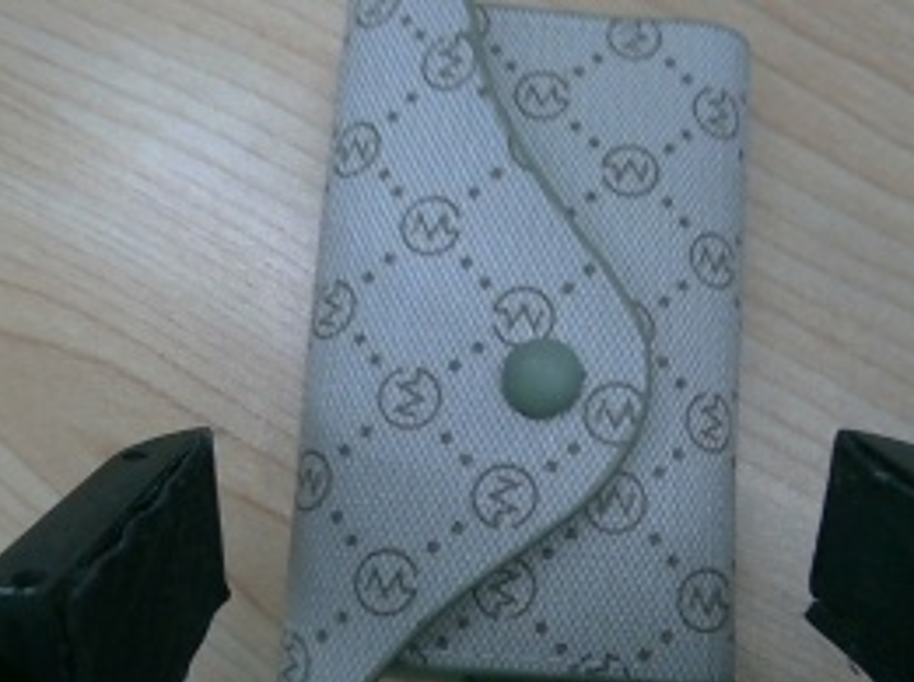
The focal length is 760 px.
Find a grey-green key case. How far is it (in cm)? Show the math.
Pixel: (523, 351)
Opposite edges: (313, 351), (733, 361)
Size in the image = √((733 − 313)² + (361 − 351)²) = 420 px
True size ≈ 6.0 cm
Distance from the camera = focal length × true size ÷ size in the image = 760 × 6.0 ÷ 420 = 10.9 cm
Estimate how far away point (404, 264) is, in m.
0.106
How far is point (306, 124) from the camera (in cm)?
13.5
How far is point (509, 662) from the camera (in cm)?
10.1
